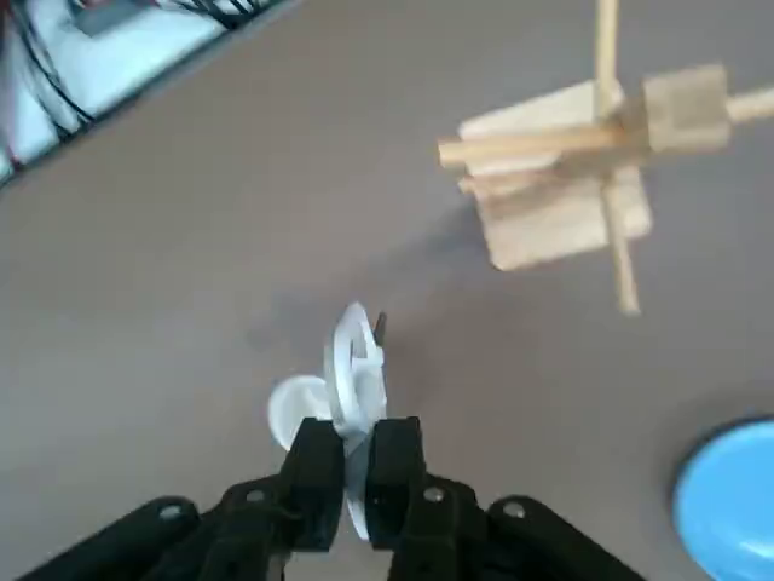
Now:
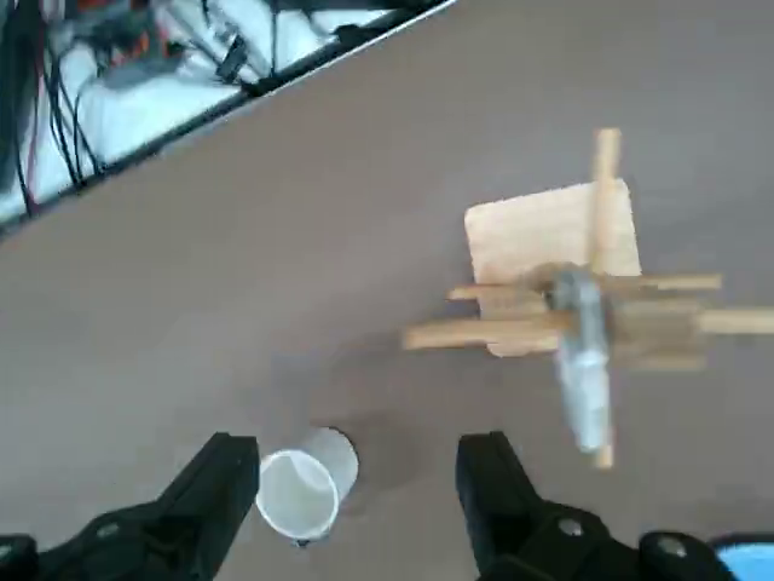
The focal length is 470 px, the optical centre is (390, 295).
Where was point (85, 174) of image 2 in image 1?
[70, 127]
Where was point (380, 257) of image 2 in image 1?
[378, 181]
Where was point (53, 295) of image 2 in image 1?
[49, 255]
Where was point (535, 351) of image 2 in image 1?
[539, 261]
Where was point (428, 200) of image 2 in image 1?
[423, 118]
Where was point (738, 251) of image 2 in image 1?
[734, 140]
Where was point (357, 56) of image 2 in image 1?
out of view
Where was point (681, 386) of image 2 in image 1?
[684, 282]
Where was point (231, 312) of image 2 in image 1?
[232, 253]
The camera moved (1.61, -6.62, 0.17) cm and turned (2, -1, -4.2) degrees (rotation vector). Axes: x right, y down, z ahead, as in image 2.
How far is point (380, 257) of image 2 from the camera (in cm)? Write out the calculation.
Same point in image 1: (378, 181)
Lens distortion: small
With the camera's turn undone = (378, 181) rotated by (-2, 1, 4.2) degrees = (394, 198)
Parallax in y = 198 − 257 = -59 px
Pixels from centre = 198 − 295 = -97 px
Depth = (focal length × move down − pixels from centre × move ahead) ÷ parallax = (470 × (-6.62) − (-97) × 0.17) ÷ (-59) = (-3111.4 − (-16.49)) ÷ (-59) = -3094.91 ÷ (-59) = 52.5 cm
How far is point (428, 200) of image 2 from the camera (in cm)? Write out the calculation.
Same point in image 1: (423, 118)
Lens distortion: small
With the camera's turn undone = (423, 118) rotated by (-2, 1, 4.2) degrees = (443, 139)
Parallax in y = 139 − 200 = -61 px
Pixels from centre = 139 − 295 = -156 px
Depth = (focal length × move down − pixels from centre × move ahead) ÷ parallax = (470 × (-6.62) − (-156) × 0.17) ÷ (-61) = (-3111.4 − (-26.52)) ÷ (-61) = -3084.88 ÷ (-61) = 50.6 cm
